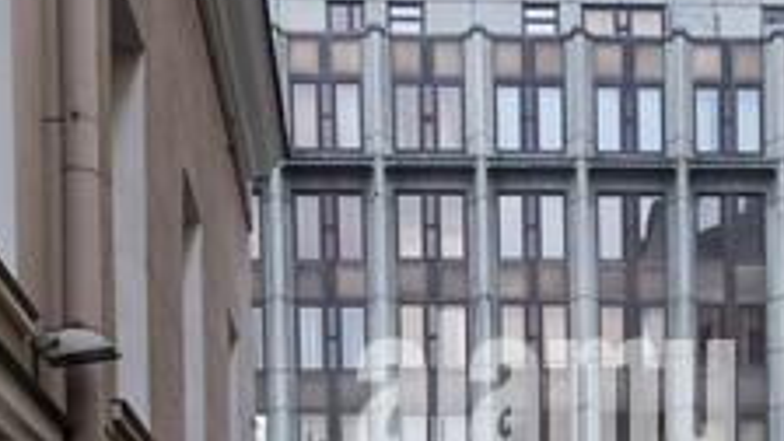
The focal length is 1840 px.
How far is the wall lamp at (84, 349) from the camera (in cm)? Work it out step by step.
Endpoints: (39, 351), (115, 343)
Real size ≈ 31.2 cm
Size in pixels = sqrt((115 - 39)^2 + (351 - 343)^2) = 76 px
Depth = focal length * real size / size in pixels = 1840 * 31.2 / 76 = 755.4 cm
